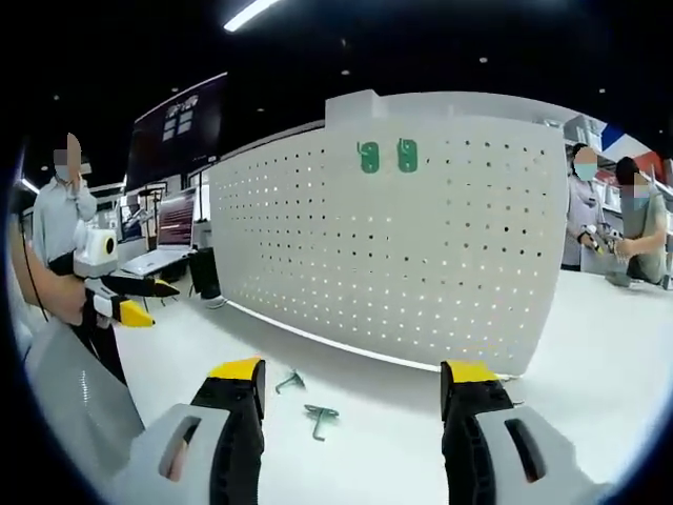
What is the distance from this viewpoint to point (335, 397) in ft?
0.88

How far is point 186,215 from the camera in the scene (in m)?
0.68

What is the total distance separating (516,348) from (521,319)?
5.1 centimetres

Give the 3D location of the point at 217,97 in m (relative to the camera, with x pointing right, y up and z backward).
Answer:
(-0.453, 0.555, -0.513)

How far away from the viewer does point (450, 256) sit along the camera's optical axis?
263 mm

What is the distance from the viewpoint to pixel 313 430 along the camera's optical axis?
205 mm

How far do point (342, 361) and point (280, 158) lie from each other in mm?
366

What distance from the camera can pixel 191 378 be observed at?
0.854 ft

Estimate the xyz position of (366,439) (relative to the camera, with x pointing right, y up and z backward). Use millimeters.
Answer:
(21, -212, -197)

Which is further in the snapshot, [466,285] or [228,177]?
[228,177]

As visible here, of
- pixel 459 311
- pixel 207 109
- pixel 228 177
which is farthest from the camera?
pixel 207 109

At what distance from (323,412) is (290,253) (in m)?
0.27

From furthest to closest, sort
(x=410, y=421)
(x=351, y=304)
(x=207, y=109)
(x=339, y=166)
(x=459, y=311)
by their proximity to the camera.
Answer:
(x=207, y=109) > (x=351, y=304) > (x=339, y=166) > (x=459, y=311) > (x=410, y=421)

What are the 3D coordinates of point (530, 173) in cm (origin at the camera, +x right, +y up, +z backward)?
(22.1, 10.4, -18.8)

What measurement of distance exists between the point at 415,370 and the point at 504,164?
1.061ft

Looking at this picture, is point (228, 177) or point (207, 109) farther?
point (207, 109)

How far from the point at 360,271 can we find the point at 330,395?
18.7 cm

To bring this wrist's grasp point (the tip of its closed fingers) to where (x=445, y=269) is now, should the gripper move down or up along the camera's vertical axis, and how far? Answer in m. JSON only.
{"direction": "up", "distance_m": 0.040}

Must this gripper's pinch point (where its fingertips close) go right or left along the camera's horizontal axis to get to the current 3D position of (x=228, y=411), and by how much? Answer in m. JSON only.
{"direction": "left", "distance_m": 0.051}

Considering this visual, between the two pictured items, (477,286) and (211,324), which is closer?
(477,286)

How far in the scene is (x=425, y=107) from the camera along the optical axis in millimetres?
2225

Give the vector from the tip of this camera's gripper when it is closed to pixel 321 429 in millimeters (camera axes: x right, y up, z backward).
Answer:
(-45, -153, -83)

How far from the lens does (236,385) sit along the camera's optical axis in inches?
2.75

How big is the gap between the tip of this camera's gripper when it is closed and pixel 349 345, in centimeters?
26.5

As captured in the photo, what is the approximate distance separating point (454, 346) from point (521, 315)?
10.9 cm

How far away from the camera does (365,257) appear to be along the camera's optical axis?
320 mm

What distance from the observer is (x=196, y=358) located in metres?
0.31
